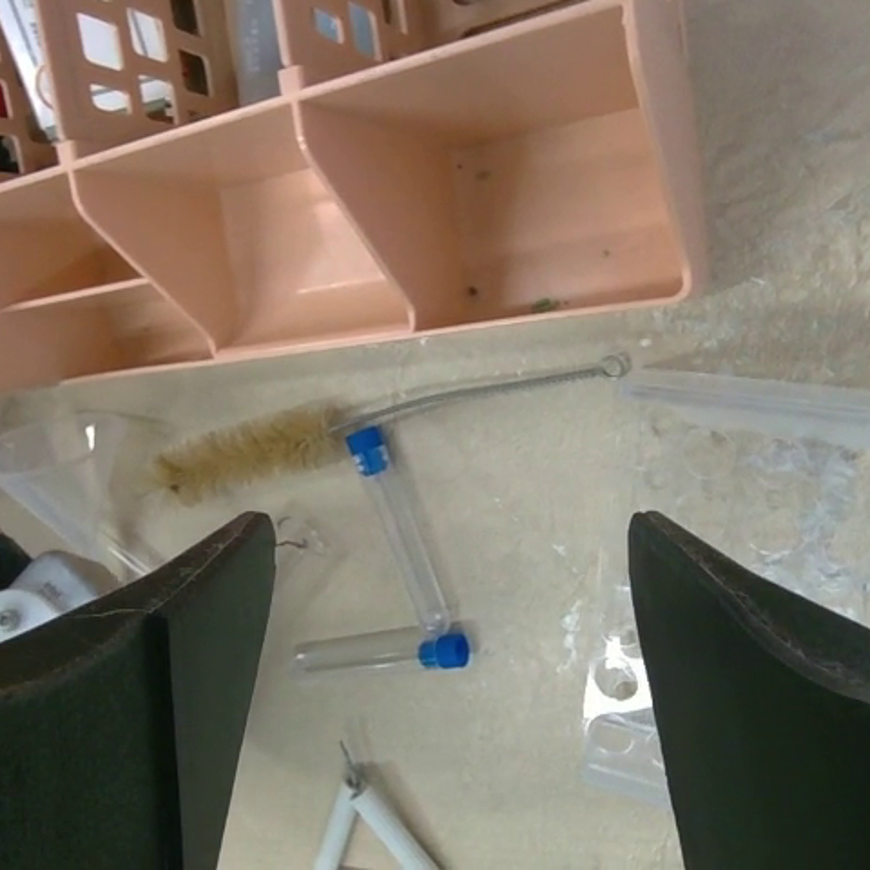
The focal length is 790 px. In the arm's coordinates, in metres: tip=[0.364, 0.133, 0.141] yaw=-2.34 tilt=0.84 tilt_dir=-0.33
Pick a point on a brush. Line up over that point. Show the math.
Brush: at (287, 443)
Going straight down, the gripper lands at: (617, 439)
Error right in the picture ≈ -0.135 m
Error up in the picture ≈ -0.008 m
Picture right, in the arm's axes = (cos(yaw), sin(yaw)) = (cos(-2.34), sin(-2.34)) = (-0.696, -0.718)
Picture up, in the arm's axes = (-sin(yaw), cos(yaw)) = (0.718, -0.696)
Move = error right * picture right + error up * picture up = -0.135 * (-0.696, -0.718) + (-0.008) * (0.718, -0.696) = (0.088, 0.102) m
Target = tip + move = (0.364, 0.133) + (0.088, 0.102) = (0.452, 0.235) m
Distance to move = sqrt(0.088^2 + 0.102^2) = 0.135 m
Already lined up (within 0.02 m)? 0.135 >= 0.02, so no
